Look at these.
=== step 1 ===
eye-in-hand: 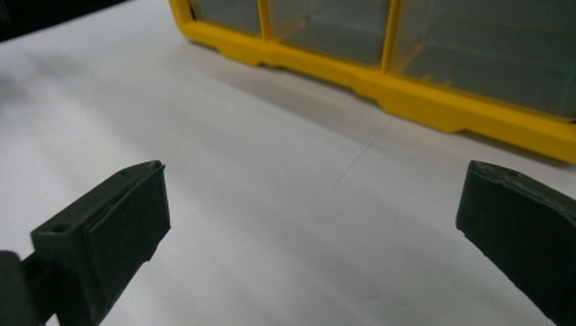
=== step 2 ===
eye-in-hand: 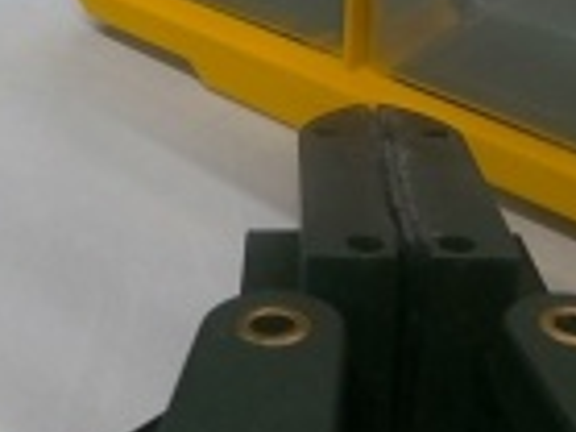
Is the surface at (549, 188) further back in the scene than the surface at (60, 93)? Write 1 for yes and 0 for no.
0
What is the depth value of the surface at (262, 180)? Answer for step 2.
28.8 cm
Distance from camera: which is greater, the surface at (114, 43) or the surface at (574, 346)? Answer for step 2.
the surface at (114, 43)
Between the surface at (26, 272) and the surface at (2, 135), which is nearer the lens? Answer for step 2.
the surface at (26, 272)
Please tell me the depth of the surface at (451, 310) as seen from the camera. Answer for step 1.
12.7 cm
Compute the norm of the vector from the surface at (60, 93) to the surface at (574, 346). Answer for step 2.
28.7 cm
